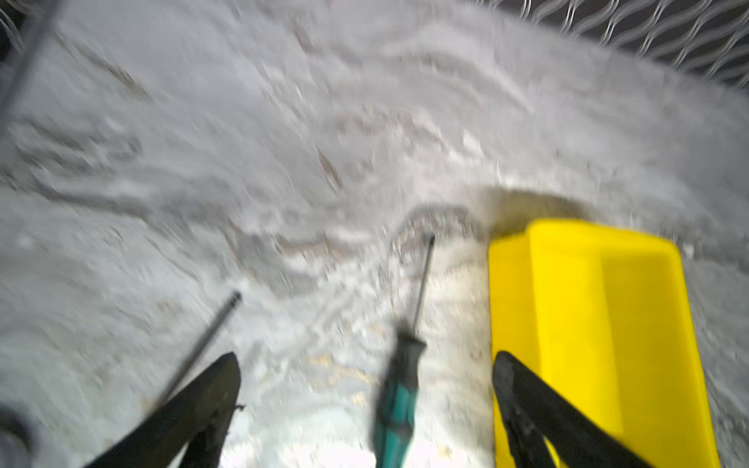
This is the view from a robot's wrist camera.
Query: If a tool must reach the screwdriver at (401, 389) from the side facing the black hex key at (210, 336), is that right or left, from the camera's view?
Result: Left.
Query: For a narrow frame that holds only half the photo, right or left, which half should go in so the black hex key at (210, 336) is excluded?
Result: Right.
